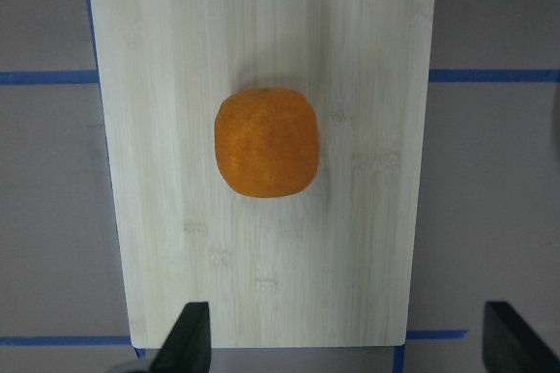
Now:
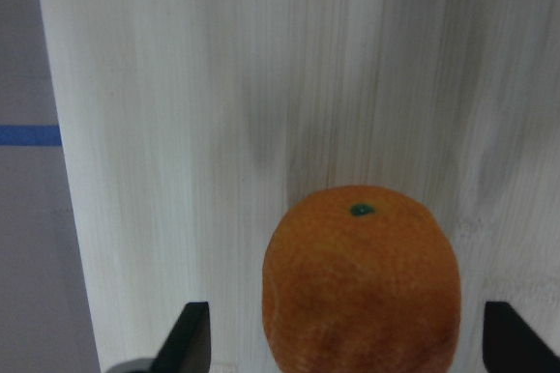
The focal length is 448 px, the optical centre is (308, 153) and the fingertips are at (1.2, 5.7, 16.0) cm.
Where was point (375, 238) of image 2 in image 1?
[268, 97]
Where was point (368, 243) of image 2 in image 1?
[264, 98]
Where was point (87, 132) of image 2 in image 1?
[115, 69]
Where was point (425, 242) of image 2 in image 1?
[295, 102]
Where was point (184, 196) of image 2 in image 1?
[170, 105]
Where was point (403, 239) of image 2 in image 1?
[283, 98]
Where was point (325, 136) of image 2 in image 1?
[250, 65]
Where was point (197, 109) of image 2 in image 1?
[177, 52]
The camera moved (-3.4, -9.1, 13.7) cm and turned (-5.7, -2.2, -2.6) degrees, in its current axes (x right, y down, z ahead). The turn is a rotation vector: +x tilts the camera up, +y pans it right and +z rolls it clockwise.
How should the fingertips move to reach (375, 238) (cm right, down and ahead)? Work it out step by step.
In image 1: (268, 97)
Lens distortion: small
With the camera's turn undone = (268, 97) rotated by (5.7, 2.2, 2.6) degrees = (288, 50)
Parallax in y = 50 - 238 = -188 px
Pixels from centre = 50 - 153 = -103 px
Depth = (focal length * move down - pixels from centre * move ahead) / parallax = (448 * (-9.1) - (-103) * 13.7) / (-188) = (-4076.8 - (-1411.1)) / (-188) = -2665.7 / (-188) = 14.2 cm
Right of the camera = (x - centre x) * depth / focal length = (375 - 308) * 14.2 / 448 = 2.1 cm
Down from the camera = (y - centre y) * depth / focal length = (238 - 153) * 14.2 / 448 = 2.7 cm
From the fingertips = (right, down, depth) - fingertips = (2.1, 2.7, 14.2) - (1.2, 5.7, 16.0) = (0.9, -3.0, -1.8) cm
Between the fingers? no
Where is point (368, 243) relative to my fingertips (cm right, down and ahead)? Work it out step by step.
In image 1: (264, 98)
Lens distortion: small
With the camera's turn undone = (264, 98) rotated by (5.7, 2.2, 2.6) degrees = (284, 51)
Parallax in y = 51 - 243 = -192 px
Pixels from centre = 51 - 153 = -102 px
Depth = (focal length * move down - pixels from centre * move ahead) / parallax = (448 * (-9.1) - (-102) * 13.7) / (-192) = (-4076.8 - (-1397.4)) / (-192) = -2679.4 / (-192) = 14.0 cm
Right of the camera = (x - centre x) * depth / focal length = (368 - 308) * 14.0 / 448 = 1.9 cm
Down from the camera = (y - centre y) * depth / focal length = (243 - 153) * 14.0 / 448 = 2.8 cm
From the fingertips = (right, down, depth) - fingertips = (1.9, 2.8, 14.0) - (1.2, 5.7, 16.0) = (0.7, -2.9, -2.0) cm
Between the fingers? no
